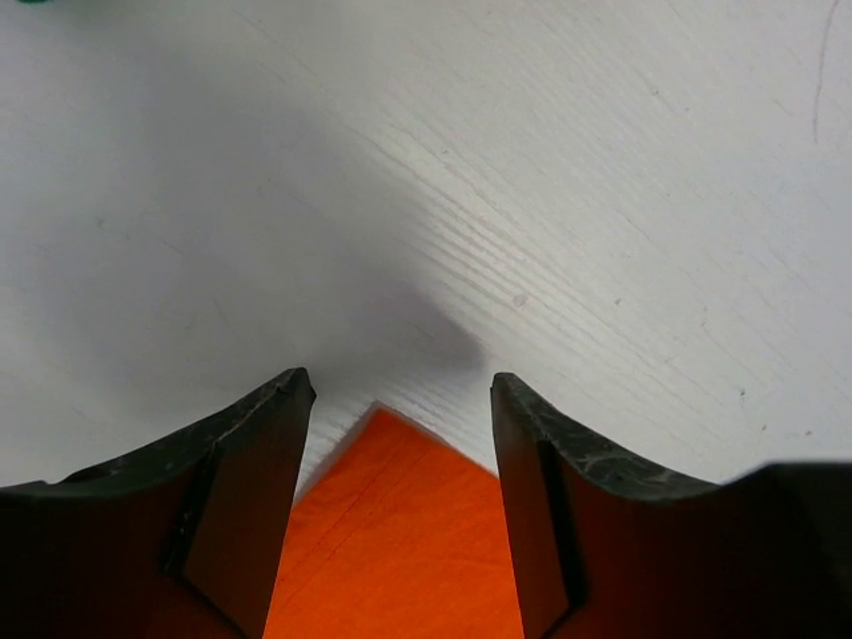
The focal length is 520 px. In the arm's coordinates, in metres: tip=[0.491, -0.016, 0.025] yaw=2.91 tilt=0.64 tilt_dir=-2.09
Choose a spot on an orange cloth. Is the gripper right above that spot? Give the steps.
Orange cloth: at (397, 545)
Going straight down, the gripper lands at: (393, 375)
Error right in the picture ≈ 0.000 m
Error up in the picture ≈ -0.063 m
Picture right, in the arm's axes = (cos(yaw), sin(yaw)) = (cos(2.91), sin(2.91)) = (-0.973, 0.230)
Picture up, in the arm's axes = (-sin(yaw), cos(yaw)) = (-0.230, -0.973)
Move = error right × picture right + error up × picture up = 0.000 × (-0.973, 0.230) + (-0.063) × (-0.230, -0.973) = (0.014, 0.061) m
Target = tip + move = (0.491, -0.016) + (0.014, 0.061) = (0.505, 0.045) m
Distance to move = √(0.014² + 0.061²) = 0.063 m
Lined up (within 0.02 m)? 0.063 ≥ 0.02, so no
